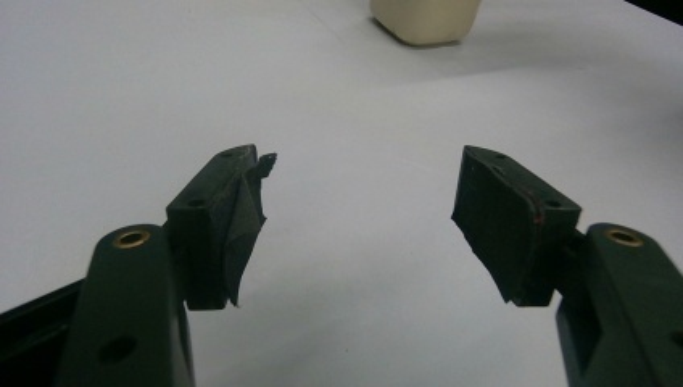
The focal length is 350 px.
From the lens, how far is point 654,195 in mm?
224

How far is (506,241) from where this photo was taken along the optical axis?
0.086 metres

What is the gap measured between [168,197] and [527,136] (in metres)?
0.234

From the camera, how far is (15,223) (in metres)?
0.144

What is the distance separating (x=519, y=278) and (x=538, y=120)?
226mm

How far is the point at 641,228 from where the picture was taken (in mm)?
202

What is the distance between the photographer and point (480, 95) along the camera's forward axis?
10.90 inches

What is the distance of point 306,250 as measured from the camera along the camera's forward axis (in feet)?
0.515

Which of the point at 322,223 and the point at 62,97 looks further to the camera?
the point at 62,97

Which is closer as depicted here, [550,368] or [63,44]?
[550,368]

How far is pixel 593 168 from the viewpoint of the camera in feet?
0.767

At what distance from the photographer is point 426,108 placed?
9.90 inches

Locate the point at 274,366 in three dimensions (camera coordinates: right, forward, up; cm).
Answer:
(-2.4, 12.3, -6.1)

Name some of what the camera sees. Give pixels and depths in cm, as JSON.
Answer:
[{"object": "distant cup", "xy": [422, 20], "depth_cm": 29.3}]

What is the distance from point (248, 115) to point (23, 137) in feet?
0.372

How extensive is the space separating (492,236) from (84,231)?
0.158 m

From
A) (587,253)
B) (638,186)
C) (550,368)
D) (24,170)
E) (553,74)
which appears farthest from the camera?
(553,74)

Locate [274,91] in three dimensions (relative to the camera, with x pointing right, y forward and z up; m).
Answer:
(-0.046, 0.237, 0.070)
